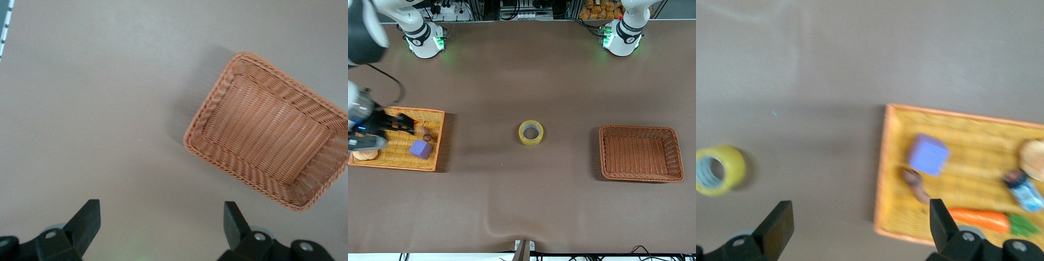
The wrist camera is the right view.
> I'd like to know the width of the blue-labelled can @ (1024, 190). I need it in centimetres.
4.5 cm
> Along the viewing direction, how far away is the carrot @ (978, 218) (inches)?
20.0 in
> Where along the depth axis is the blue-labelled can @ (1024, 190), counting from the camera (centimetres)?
47.9 cm
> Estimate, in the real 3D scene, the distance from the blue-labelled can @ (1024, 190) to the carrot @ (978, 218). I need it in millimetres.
112 mm
